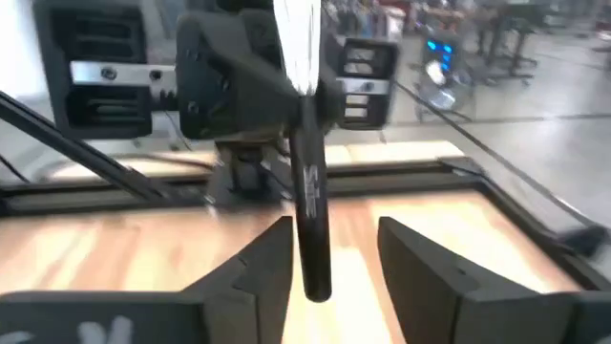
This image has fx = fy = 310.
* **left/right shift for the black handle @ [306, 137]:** Left by 0.01 m
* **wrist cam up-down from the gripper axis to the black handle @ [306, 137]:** Up by 0.03 m
